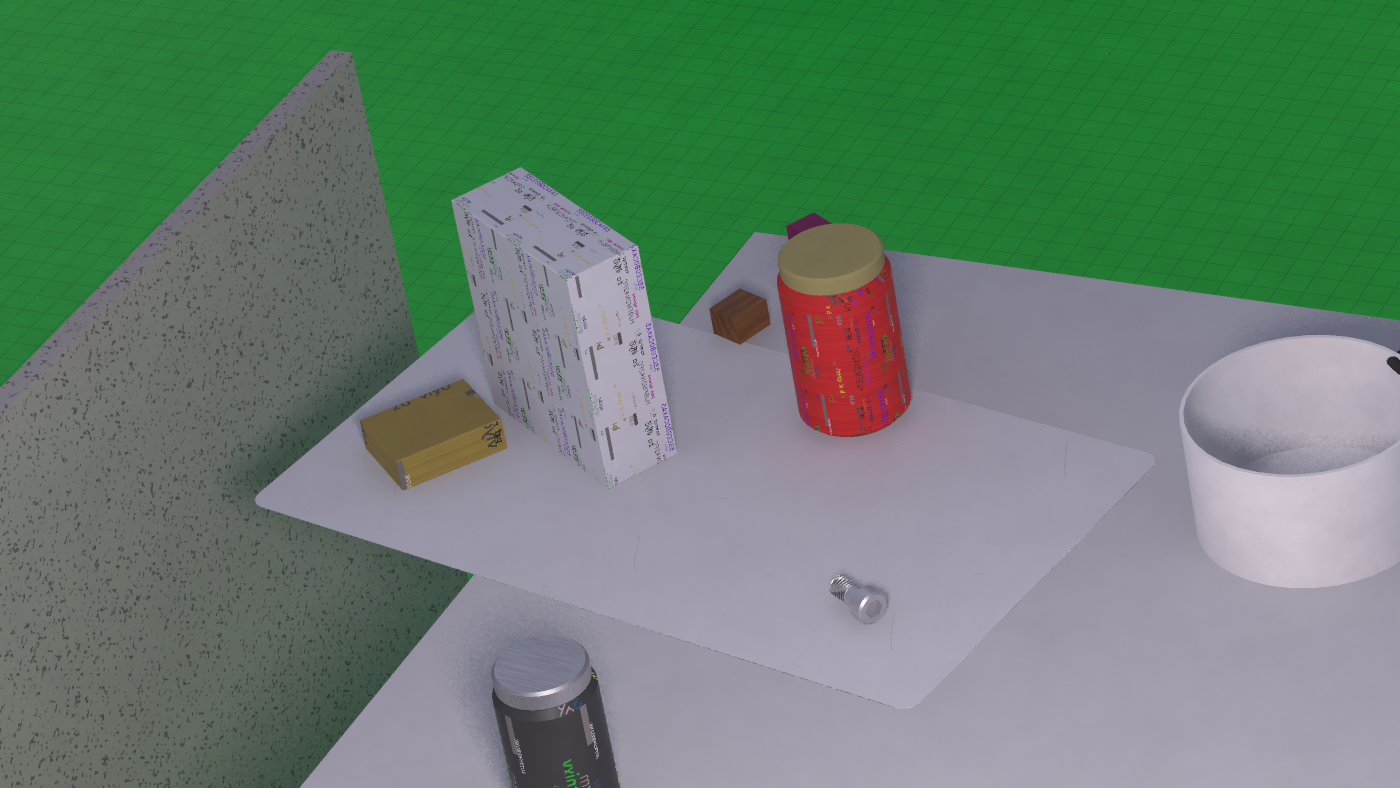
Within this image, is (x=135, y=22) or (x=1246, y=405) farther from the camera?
(x=135, y=22)

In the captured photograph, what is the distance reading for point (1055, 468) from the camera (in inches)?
141.42

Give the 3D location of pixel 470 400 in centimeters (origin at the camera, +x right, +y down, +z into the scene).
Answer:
(-17.0, 0.5, 373.2)

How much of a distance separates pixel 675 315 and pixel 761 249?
1509 millimetres

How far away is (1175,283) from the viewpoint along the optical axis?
5306mm

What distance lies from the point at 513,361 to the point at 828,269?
0.261m

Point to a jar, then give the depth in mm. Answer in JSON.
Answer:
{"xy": [552, 716], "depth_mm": 3261}

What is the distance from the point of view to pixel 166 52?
6061mm

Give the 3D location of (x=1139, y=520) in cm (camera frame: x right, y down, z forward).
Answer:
(30.7, 8.8, 352.5)

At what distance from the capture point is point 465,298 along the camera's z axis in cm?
549.7

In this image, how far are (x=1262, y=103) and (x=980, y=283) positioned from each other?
1.833 meters

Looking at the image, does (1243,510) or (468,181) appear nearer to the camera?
(1243,510)

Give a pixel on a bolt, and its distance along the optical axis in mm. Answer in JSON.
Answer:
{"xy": [859, 599], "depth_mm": 3460}

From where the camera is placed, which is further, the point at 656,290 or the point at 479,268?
the point at 656,290

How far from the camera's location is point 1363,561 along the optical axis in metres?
3.422

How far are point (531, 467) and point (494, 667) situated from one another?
1.411ft

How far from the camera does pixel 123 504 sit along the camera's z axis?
381.6cm

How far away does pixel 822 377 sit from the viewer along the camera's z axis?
3.633 m

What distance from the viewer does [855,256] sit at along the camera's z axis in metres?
3.605
